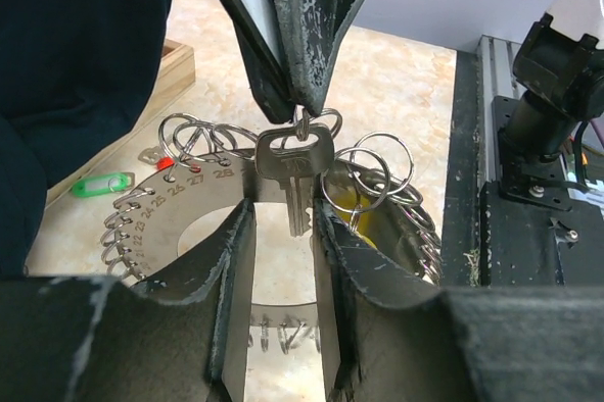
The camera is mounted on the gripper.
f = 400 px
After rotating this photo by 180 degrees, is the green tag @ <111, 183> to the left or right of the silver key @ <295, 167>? Right.
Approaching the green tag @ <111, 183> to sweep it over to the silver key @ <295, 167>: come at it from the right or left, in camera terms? Left.
